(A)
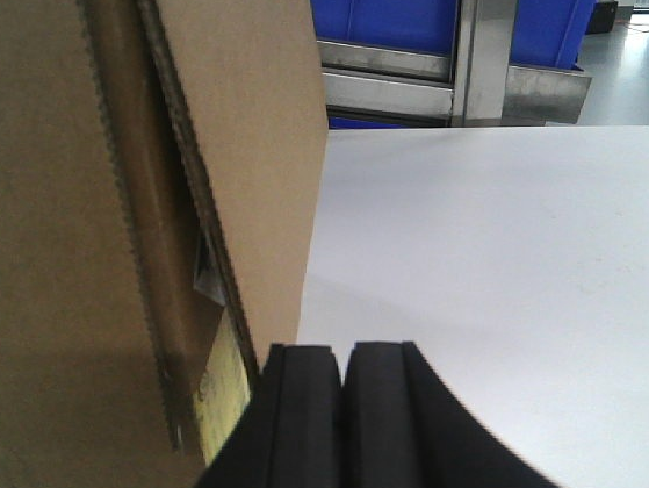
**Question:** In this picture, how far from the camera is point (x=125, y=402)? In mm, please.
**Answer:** about 149mm

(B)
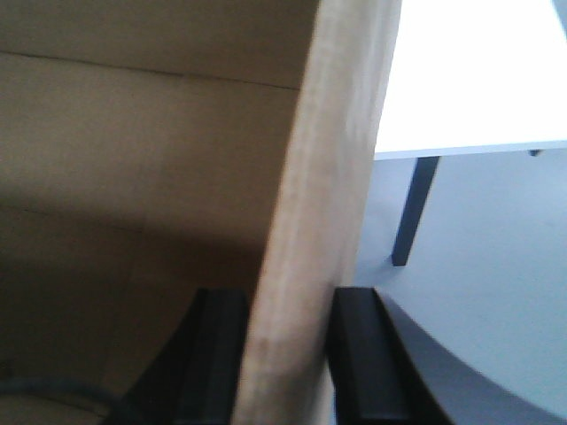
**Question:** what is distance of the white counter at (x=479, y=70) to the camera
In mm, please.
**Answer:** about 558mm

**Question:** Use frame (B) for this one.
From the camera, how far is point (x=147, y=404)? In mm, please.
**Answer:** about 70mm

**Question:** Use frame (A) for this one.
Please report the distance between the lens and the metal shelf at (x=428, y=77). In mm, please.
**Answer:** about 731mm

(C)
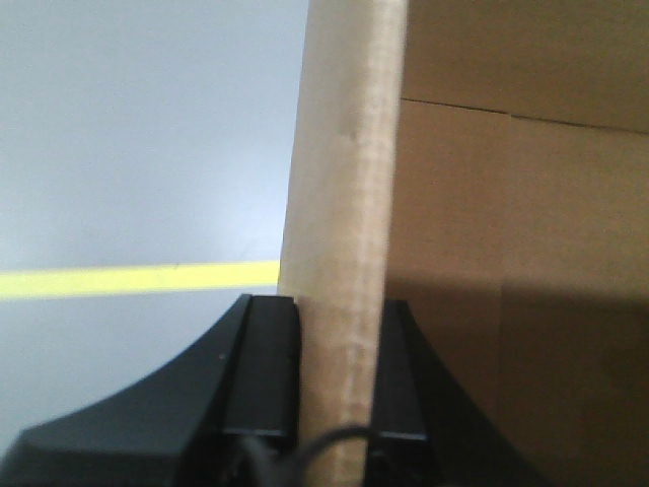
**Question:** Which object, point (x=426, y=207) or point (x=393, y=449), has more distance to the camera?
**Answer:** point (x=426, y=207)

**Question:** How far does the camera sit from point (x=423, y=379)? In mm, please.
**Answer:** about 85mm

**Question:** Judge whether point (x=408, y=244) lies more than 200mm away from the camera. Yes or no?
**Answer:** yes

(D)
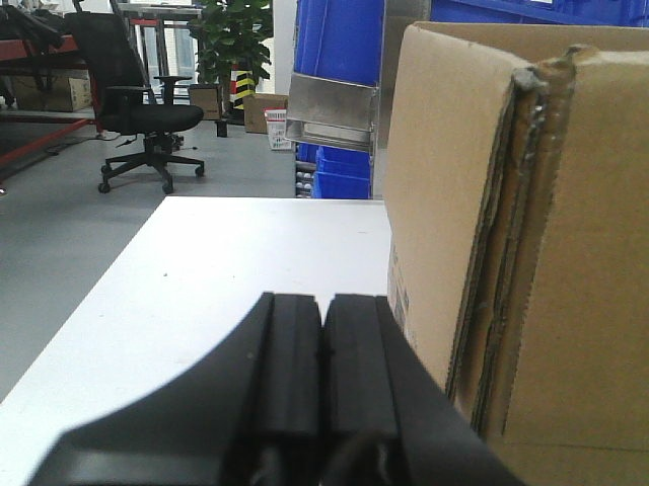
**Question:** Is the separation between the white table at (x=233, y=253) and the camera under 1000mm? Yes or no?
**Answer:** yes

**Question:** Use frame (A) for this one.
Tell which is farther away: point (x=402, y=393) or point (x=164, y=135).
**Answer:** point (x=164, y=135)

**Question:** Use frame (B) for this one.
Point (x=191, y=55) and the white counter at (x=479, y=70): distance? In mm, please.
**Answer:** about 408mm

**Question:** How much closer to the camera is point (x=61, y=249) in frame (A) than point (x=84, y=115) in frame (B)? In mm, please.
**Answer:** 210mm

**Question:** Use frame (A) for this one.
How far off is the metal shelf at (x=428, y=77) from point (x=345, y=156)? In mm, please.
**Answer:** about 165mm

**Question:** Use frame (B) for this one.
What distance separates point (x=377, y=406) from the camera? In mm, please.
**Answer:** about 72mm

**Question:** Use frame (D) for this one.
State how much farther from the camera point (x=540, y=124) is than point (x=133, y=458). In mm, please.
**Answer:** about 69mm

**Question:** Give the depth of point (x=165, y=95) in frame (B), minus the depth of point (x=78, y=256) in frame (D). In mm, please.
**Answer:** -1812mm

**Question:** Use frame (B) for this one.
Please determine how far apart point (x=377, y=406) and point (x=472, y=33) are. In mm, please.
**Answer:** about 606mm

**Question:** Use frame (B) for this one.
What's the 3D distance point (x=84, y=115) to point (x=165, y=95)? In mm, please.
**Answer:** about 65mm

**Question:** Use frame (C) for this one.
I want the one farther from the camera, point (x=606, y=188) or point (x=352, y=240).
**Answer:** point (x=606, y=188)

